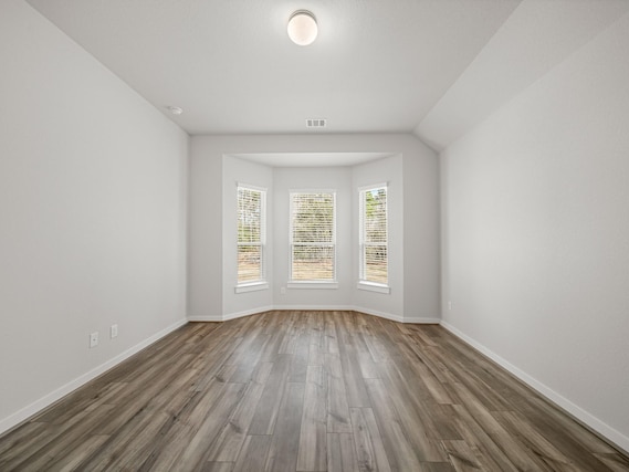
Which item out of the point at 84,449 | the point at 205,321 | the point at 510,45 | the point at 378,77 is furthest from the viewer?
the point at 205,321

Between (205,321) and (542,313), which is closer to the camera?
(542,313)

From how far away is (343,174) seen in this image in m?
5.46

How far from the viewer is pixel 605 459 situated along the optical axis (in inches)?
66.6

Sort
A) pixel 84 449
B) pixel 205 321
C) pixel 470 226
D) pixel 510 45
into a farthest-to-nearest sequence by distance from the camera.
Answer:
pixel 205 321
pixel 470 226
pixel 510 45
pixel 84 449

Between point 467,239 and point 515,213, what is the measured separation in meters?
0.98

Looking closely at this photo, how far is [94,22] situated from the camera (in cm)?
227

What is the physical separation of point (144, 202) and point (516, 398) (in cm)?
398

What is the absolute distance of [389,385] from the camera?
8.38ft

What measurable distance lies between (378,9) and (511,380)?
3.16 metres

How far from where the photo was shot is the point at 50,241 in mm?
2238

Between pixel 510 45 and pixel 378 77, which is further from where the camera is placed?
pixel 378 77

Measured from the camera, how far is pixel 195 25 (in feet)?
7.58

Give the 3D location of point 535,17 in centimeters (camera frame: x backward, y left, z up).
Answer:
(-206, -148, 147)

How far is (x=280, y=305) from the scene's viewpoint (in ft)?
17.7

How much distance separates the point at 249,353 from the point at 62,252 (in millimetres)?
1919

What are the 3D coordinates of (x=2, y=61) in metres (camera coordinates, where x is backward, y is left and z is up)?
(-1.91, 1.95, 1.09)

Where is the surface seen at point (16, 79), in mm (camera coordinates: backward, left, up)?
(-1998, 1950, 1024)

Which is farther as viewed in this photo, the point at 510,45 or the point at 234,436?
the point at 510,45

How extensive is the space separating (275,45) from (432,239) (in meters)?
3.34

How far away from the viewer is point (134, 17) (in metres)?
2.22

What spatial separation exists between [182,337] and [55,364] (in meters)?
1.59

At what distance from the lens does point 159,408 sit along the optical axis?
7.15 feet
